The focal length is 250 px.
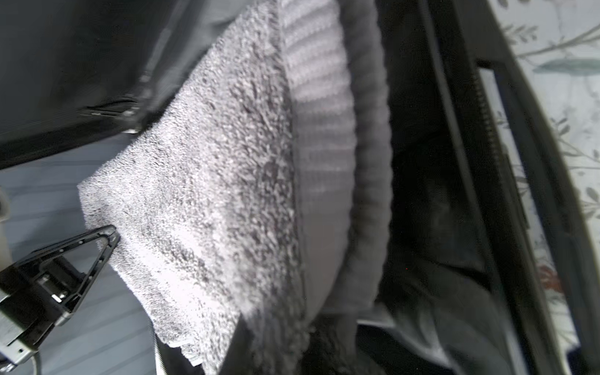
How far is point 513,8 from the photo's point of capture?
0.510ft

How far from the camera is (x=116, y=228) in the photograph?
24.5 cm

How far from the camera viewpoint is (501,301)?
3.59 inches

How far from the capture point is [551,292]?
0.163 m

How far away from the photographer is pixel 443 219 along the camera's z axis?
0.407 ft

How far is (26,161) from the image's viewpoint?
0.245m

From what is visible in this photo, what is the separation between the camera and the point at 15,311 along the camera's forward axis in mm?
185

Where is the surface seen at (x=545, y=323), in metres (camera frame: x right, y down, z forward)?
(0.072, 0.037, 0.084)

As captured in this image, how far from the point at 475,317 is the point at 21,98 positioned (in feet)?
1.119

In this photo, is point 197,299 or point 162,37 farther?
point 162,37

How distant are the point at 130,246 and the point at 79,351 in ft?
1.925

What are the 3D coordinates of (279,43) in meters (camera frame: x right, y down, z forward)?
(-0.007, -0.042, 0.074)

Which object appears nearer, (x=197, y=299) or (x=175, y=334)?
(x=197, y=299)

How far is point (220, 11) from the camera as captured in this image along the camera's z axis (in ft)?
0.548

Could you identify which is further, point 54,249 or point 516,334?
point 54,249

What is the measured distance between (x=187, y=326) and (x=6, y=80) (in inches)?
8.50

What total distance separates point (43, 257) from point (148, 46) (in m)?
0.207

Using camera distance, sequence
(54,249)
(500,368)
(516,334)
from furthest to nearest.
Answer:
1. (54,249)
2. (500,368)
3. (516,334)

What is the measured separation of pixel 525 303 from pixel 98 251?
32.4 cm

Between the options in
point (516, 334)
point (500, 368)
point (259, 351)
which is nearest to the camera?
point (259, 351)

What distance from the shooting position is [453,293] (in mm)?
130

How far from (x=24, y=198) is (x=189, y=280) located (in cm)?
65.8

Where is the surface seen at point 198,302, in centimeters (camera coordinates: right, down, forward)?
(-6.9, 7.3, 16.7)
